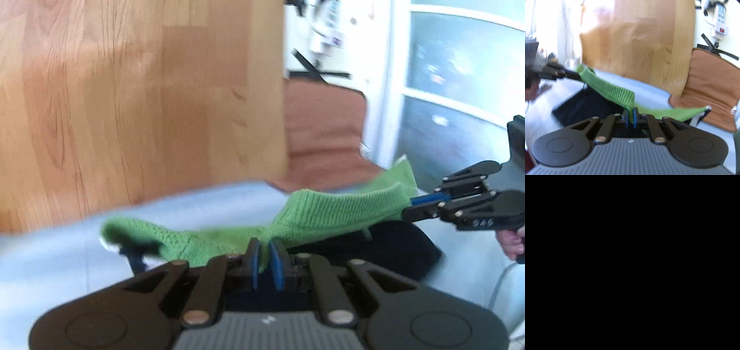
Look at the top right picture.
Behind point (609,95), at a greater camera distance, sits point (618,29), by 32.7 cm.
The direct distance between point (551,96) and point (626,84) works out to 38.1 cm.
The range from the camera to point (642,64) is 51.9 cm.
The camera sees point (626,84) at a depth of 50.1 cm.
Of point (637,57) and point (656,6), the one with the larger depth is point (637,57).
